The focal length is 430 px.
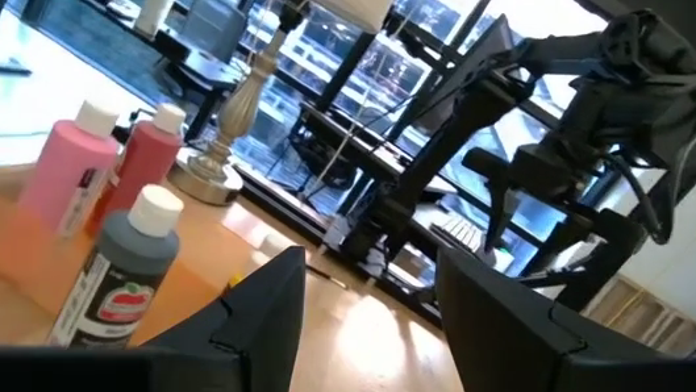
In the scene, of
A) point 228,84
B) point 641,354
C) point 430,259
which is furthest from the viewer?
point 228,84

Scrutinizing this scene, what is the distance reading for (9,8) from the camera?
3412 mm

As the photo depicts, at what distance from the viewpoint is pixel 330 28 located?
345.0 cm

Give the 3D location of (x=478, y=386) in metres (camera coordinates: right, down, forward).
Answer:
(0.025, 0.037, 0.084)

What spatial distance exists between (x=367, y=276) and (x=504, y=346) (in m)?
0.749

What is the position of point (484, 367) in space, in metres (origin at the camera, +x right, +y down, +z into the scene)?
(0.026, 0.032, 0.081)

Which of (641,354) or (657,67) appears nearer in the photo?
(641,354)

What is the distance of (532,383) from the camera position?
6.5 centimetres

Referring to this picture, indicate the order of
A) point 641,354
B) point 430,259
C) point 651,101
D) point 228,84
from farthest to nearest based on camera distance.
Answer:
point 228,84, point 430,259, point 651,101, point 641,354

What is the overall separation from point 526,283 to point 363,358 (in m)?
0.373

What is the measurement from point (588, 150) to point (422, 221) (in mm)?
791

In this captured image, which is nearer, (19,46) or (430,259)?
(430,259)

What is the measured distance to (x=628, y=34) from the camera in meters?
0.419

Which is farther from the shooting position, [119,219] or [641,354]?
[119,219]

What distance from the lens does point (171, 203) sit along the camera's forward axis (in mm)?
265

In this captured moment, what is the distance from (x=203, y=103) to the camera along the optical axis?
2.258m

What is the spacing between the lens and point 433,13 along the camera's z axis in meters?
3.486

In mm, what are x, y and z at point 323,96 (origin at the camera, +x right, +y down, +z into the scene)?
(-82, -321, 1371)

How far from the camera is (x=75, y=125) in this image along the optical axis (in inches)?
12.85

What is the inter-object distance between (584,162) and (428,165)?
31.8 cm

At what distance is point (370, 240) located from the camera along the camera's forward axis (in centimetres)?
78.9

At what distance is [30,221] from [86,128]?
8.5 cm

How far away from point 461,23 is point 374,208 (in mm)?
3159
